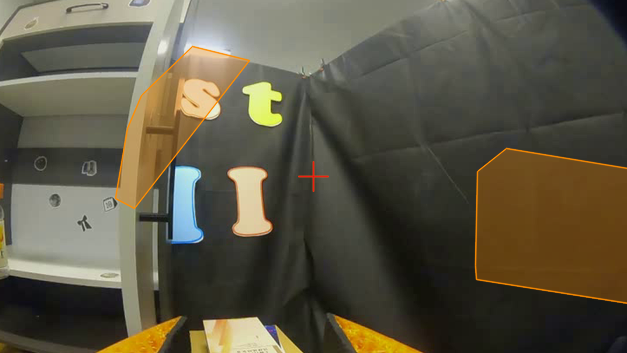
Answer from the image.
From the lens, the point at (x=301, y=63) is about 55.0in away.
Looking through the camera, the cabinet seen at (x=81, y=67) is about 20.6in away.
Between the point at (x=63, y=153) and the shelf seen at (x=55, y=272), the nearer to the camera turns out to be the shelf seen at (x=55, y=272).
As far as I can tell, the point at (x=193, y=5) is 19.1in from the camera.
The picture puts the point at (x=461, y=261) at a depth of 26.0in.
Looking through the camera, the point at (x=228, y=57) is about 48.9in away.
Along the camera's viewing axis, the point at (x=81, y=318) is 17.2in out.
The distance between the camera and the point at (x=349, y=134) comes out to 42.4in.
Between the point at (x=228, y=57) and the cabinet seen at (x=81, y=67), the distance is 32.1in.
